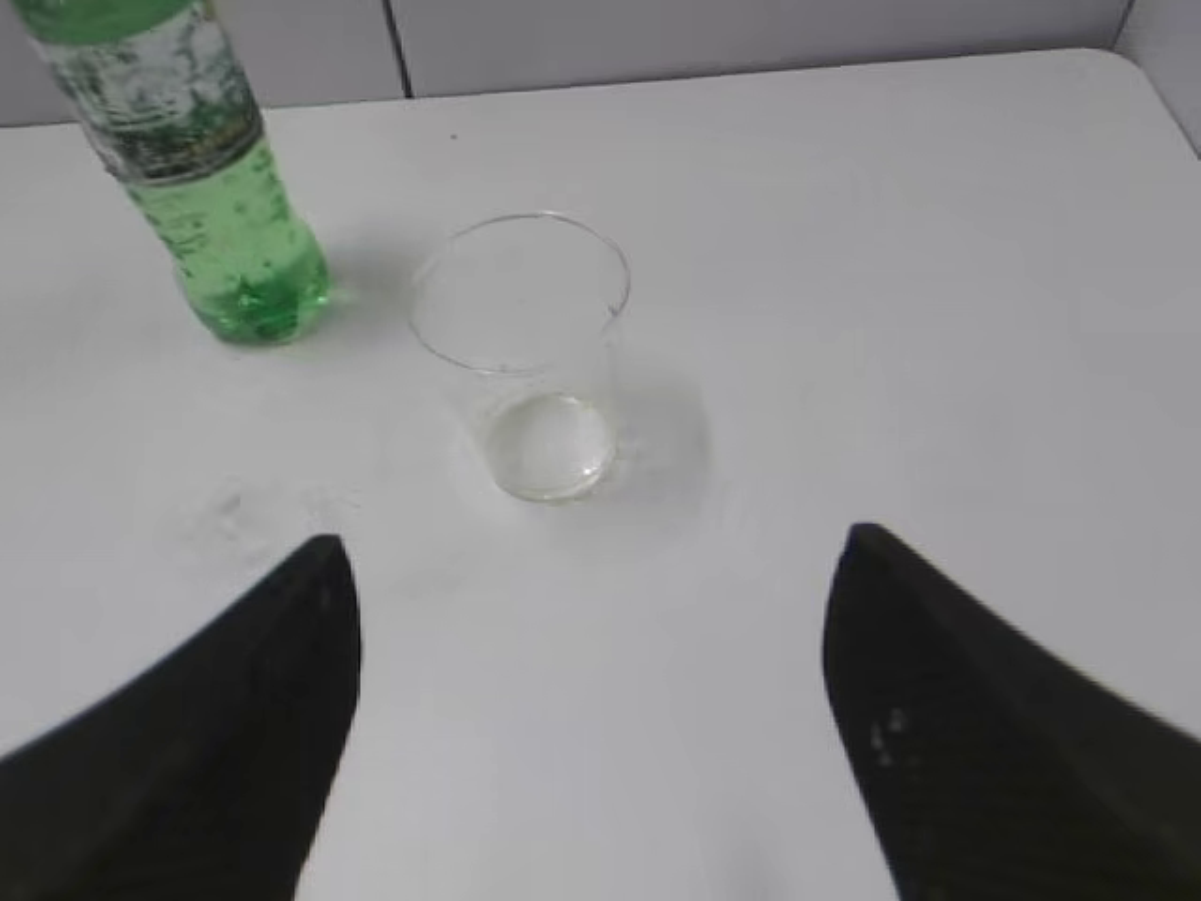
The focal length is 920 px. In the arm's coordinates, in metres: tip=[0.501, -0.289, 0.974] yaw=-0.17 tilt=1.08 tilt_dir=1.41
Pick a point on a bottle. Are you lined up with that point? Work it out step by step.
Bottle: pixel (147, 70)
Going straight down, the gripper lands at: (608, 894)
Gap right in the picture: about -0.141 m
Gap up in the picture: about 0.219 m
Picture right, in the arm's axes = (cos(yaw), sin(yaw)) = (cos(-0.17), sin(-0.17)) = (0.986, -0.169)
Picture up, in the arm's axes = (-sin(yaw), cos(yaw)) = (0.169, 0.986)
Move = gap right * picture right + gap up * picture up = -0.141 * (0.986, -0.169) + 0.219 * (0.169, 0.986) = (-0.102, 0.240) m
Goal = tip + move = (0.501, -0.289) + (-0.102, 0.240) = (0.399, -0.049) m
Length of the move = sqrt((-0.102)^2 + 0.240^2) = 0.261 m
Lined up (within 0.02 m)? 0.261 >= 0.02, so no
